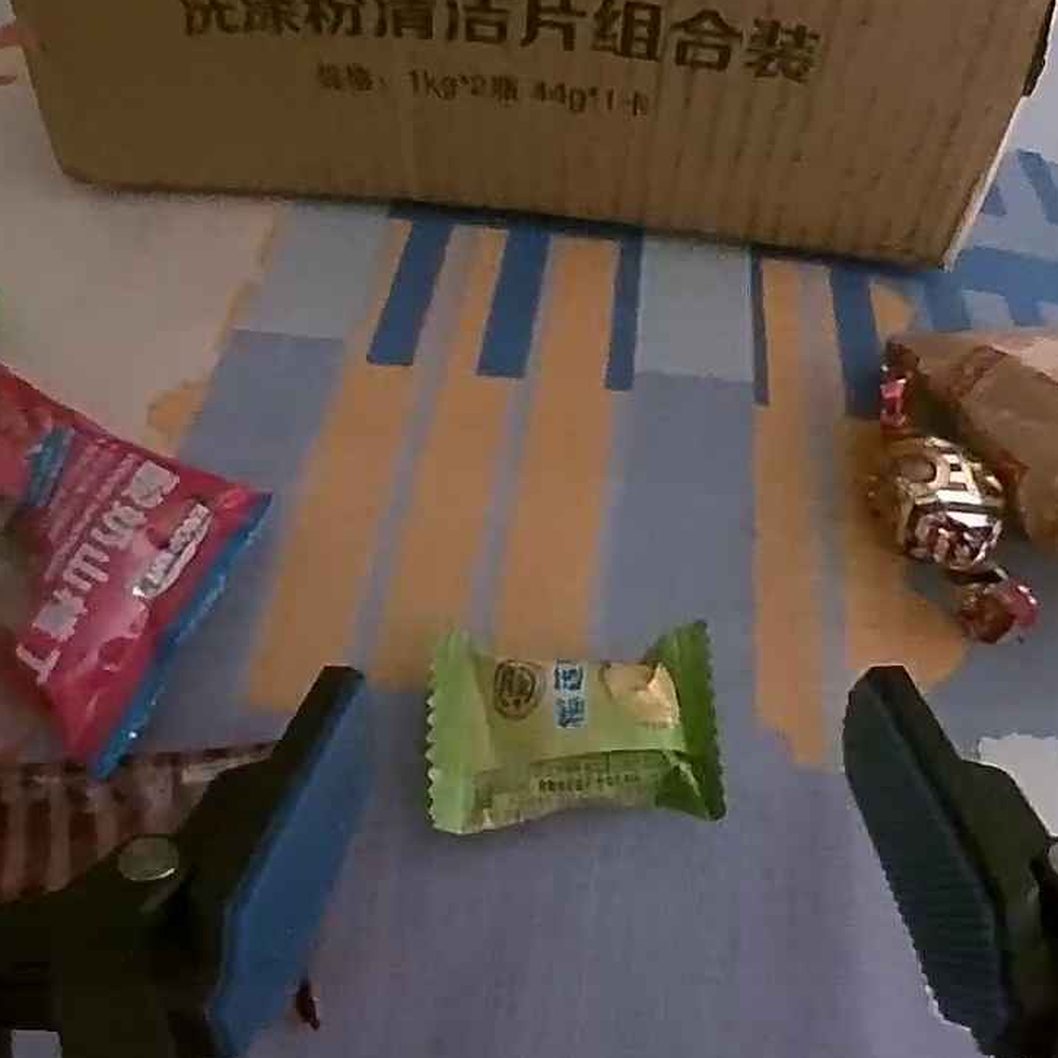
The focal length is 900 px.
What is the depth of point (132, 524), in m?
0.13
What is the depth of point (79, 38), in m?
0.17
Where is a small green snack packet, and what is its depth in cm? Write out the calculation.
Location: (530, 740)
Opposite edges: (429, 733), (715, 721)
Size in pixels = sqrt((715 - 429)^2 + (733 - 721)^2) = 286 px
Physical size: about 4.1 cm
Distance from the camera = focal length * physical size / size in pixels = 900 * 4.1 / 286 = 12.9 cm
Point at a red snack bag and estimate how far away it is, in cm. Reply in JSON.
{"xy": [126, 542], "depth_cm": 13.1}
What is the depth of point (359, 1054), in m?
0.10
